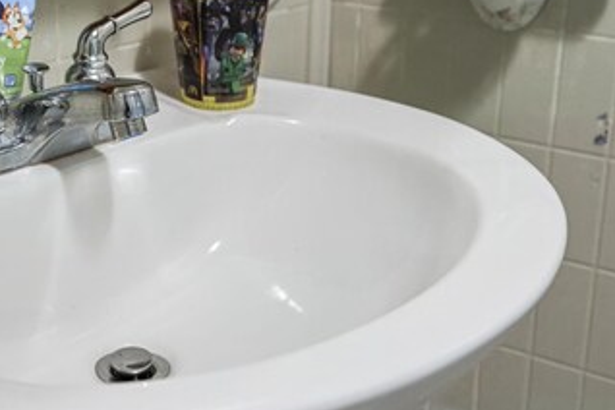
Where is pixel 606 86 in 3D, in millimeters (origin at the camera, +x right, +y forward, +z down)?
(302, 1112, -121)

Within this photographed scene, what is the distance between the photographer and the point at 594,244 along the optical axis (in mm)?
1164

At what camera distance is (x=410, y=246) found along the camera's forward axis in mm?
849

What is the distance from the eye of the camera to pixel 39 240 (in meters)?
0.78

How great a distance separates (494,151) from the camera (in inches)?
34.3

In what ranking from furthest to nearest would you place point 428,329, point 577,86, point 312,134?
point 577,86 → point 312,134 → point 428,329

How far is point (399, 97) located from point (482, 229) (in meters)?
0.53

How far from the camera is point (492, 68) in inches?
46.3

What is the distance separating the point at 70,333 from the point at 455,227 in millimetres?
299

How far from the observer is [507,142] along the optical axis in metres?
1.19

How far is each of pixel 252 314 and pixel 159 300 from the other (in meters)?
0.08

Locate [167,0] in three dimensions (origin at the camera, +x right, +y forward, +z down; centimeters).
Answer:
(-13, 102, -19)

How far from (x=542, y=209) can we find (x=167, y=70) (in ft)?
1.38

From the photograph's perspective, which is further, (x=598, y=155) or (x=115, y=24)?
(x=598, y=155)

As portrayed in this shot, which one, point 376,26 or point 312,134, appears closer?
point 312,134

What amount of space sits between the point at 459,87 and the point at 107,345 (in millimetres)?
551

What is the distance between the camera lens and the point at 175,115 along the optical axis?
93 cm

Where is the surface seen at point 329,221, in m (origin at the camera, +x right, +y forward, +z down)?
(0.02, 0.91, 0.01)

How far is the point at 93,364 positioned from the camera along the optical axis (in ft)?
2.63

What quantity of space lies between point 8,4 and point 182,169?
0.20m

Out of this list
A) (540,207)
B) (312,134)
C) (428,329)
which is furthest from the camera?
(312,134)

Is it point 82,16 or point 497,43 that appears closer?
point 82,16

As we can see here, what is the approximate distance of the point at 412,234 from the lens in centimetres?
85
